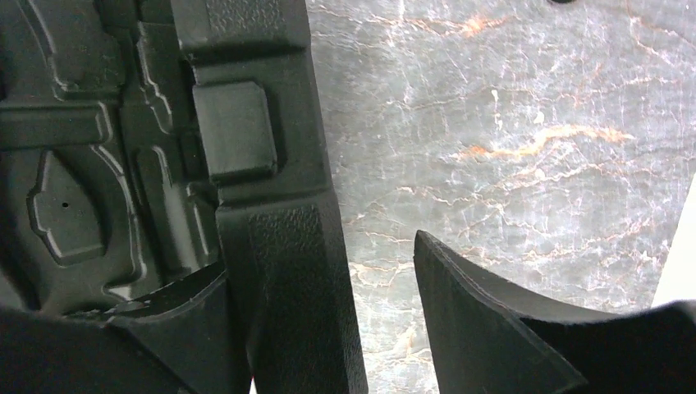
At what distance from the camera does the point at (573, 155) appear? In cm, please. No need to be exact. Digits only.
31
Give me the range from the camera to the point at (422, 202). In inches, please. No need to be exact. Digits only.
11
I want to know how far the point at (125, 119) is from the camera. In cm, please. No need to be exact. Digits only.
18
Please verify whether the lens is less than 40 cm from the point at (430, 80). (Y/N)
Y
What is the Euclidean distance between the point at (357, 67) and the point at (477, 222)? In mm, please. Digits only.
159
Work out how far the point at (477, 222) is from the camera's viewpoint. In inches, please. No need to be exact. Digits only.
12
